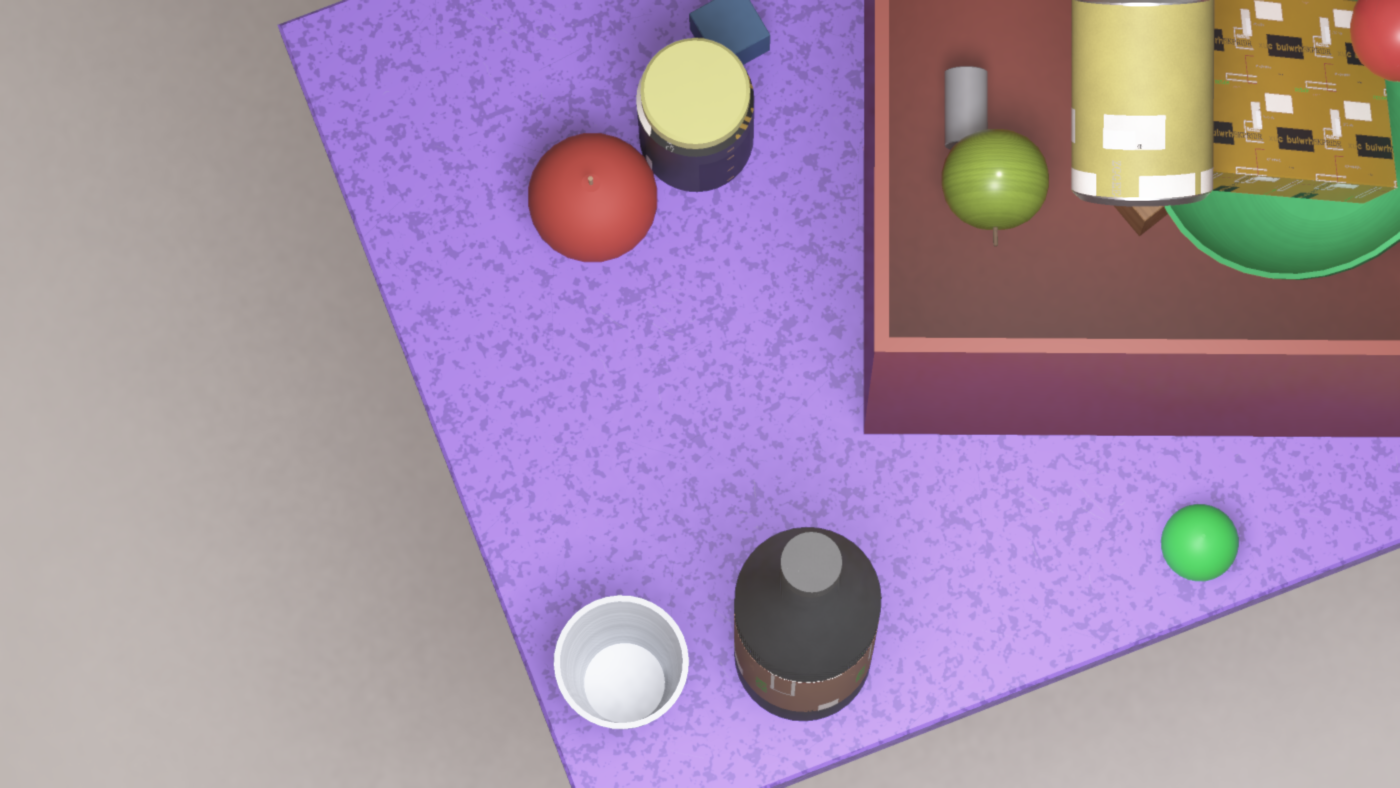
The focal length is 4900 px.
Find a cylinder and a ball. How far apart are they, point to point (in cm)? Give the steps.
Cylinder: at (964, 103), depth ≈ 273.6 cm
Ball: at (1199, 542), depth ≈ 267.0 cm
Offset in the image plane ≈ 27.3 cm
Depth offset = 273.6 - 267.0 = 6.6 cm
Straight-line distance = √(offset in the image plane² + depth offset²) = √(27.3² + 6.6²) = 28.1 cm
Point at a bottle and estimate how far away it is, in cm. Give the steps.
Pixel: (805, 623)
Edge pixels: (734, 624), (878, 624)
Span in pixels = 878 - 734 = 144 px
Physical span ≈ 7.4 cm
Depth = focal length · physical span / span in pixels = 4900 · 7.4 / 144 = 251.8 cm
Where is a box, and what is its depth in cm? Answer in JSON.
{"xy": [1297, 104], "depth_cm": 263.0}
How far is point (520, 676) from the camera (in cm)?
336.6
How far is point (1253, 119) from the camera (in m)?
2.613
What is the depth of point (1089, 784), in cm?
334.8
